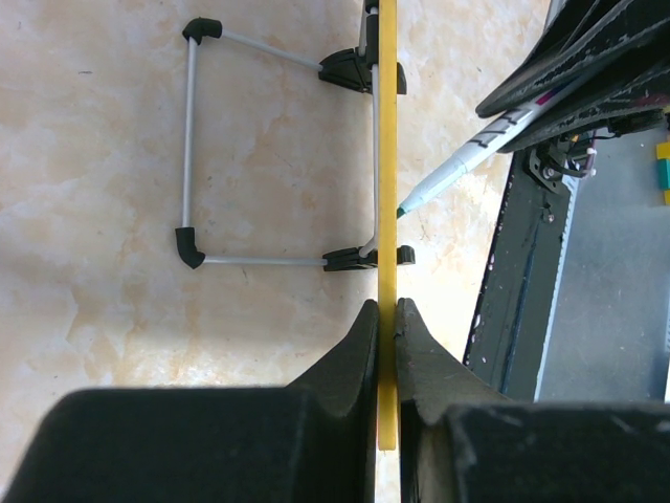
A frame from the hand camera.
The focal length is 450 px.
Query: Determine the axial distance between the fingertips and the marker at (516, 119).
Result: Around 7.0 centimetres forward.
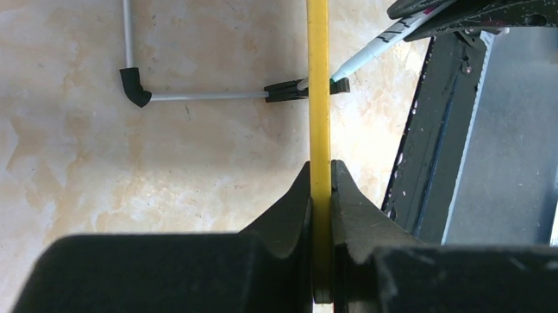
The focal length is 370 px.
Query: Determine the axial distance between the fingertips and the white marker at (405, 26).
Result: Around 10.1 centimetres forward.
